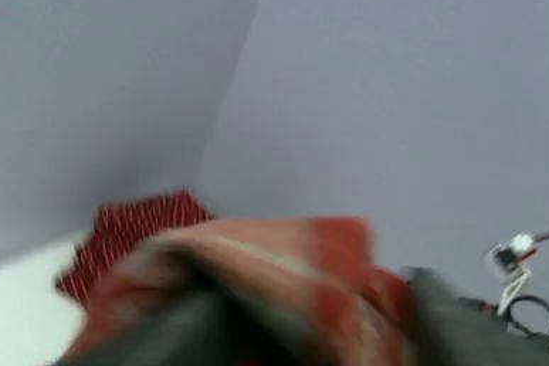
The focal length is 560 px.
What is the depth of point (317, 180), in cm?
93.8
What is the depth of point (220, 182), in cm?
103.9
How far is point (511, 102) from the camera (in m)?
0.752
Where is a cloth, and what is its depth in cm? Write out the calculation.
Position in the image: (124, 224)
Edge pixels: (55, 281), (186, 191)
Apparent size = sqrt((186 - 55)**2 + (281 - 191)**2) = 159 px
Actual size ~ 25.2 cm
Depth = focal length * actual size / apparent size = 560 * 25.2 / 159 = 88.8 cm
